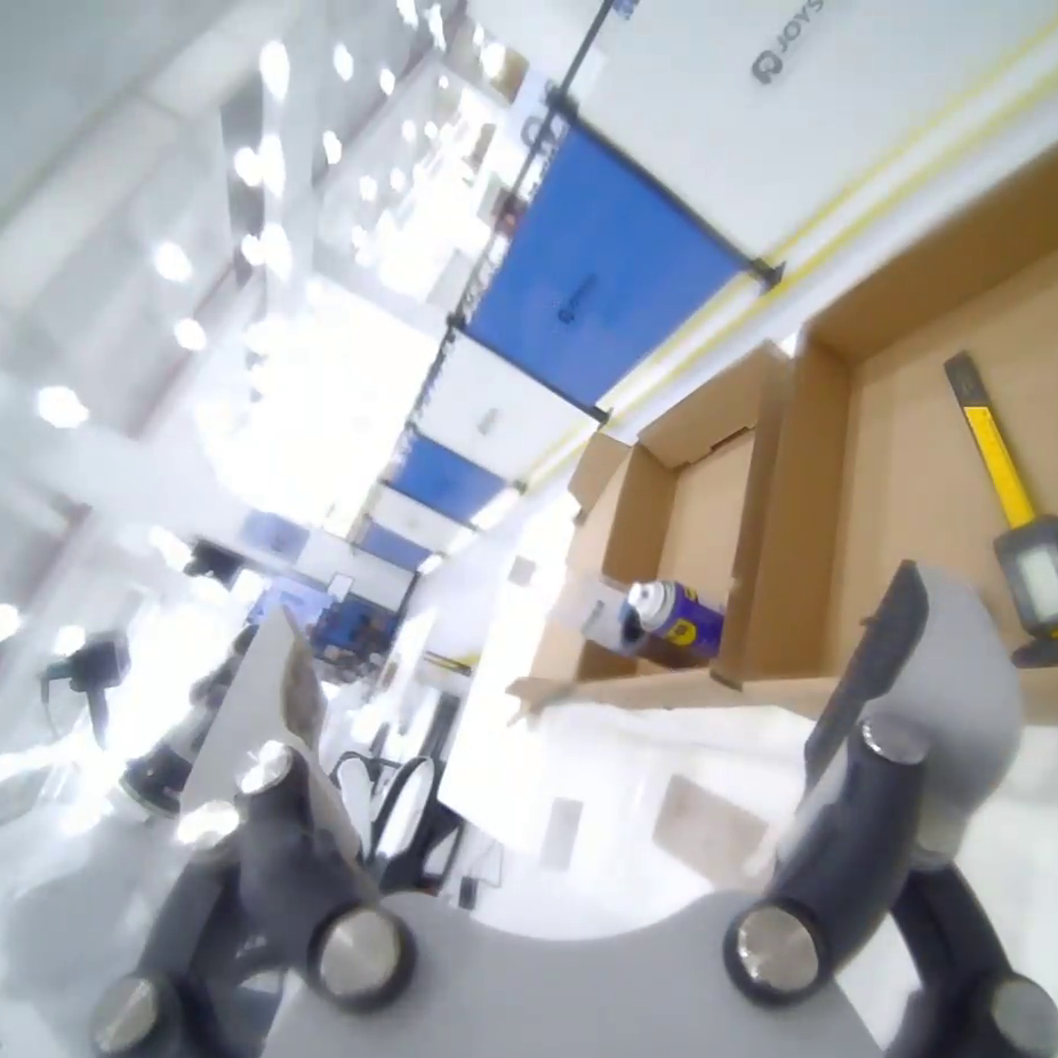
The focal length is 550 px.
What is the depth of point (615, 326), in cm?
302.3
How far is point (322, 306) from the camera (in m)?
4.102
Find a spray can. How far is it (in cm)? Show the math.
Location: (666, 609)
Endpoints: (666, 641), (686, 587)
Apparent size = sqrt((686 - 666)^2 + (641 - 587)^2) = 58 px
Physical size: about 4.4 cm
Distance = focal length * physical size / apparent size = 550 * 4.4 / 58 = 41.7 cm
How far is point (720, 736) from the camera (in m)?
0.445
